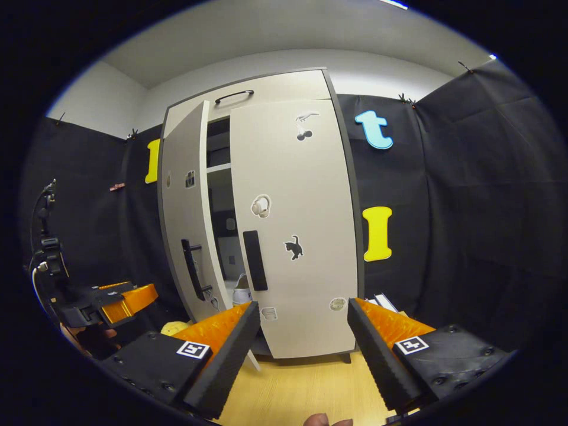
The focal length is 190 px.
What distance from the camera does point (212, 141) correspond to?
62.4cm

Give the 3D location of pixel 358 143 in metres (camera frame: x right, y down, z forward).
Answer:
(0.393, -0.430, 0.909)

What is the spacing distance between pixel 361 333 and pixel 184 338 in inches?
4.29

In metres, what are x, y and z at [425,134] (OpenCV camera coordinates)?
(0.845, -0.554, 0.825)

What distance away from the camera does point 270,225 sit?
407 millimetres

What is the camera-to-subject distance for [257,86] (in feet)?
1.402

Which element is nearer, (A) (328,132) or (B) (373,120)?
(A) (328,132)

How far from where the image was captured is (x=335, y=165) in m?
0.395

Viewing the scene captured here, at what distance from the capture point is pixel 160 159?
17.89 inches

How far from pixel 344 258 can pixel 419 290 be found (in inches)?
38.35

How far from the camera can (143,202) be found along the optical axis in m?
0.983

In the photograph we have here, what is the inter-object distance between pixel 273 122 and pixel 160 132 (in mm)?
1101

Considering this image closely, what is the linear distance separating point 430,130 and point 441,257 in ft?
2.776

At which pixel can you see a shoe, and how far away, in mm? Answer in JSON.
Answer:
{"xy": [241, 292], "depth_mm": 503}

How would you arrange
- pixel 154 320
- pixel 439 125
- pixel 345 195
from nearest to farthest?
pixel 345 195 → pixel 439 125 → pixel 154 320

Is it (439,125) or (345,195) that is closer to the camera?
(345,195)

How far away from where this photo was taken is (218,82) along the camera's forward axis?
1026 millimetres

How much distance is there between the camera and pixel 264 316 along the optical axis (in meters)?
0.408

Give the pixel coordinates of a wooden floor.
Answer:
(303, 391)
